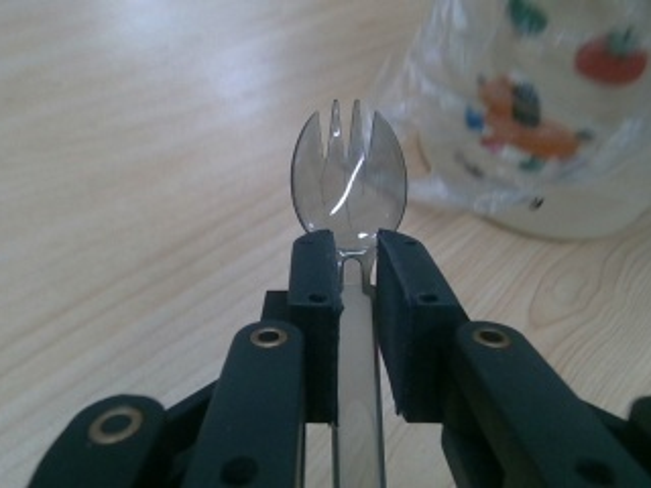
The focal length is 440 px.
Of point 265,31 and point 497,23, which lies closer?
point 497,23

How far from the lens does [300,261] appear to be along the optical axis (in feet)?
0.304

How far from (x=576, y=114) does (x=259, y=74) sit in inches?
7.47

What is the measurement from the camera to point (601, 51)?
0.156m

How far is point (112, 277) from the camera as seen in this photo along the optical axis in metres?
0.186

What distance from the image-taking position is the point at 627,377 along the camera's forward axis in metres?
0.186

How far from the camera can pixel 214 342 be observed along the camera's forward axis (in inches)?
6.87

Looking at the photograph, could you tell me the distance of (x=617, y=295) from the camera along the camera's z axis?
8.29 inches

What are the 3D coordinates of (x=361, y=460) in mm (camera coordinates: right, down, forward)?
(6, 37, 75)

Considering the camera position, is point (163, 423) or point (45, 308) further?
point (45, 308)

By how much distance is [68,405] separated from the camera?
0.155m

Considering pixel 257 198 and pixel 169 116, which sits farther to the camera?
pixel 169 116

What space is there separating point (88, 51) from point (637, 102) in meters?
0.306

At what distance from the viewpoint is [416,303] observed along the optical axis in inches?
2.99

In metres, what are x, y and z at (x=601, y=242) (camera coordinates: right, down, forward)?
(0.141, 0.000, 0.230)

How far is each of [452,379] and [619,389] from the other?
0.494ft

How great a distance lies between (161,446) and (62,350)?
0.140m
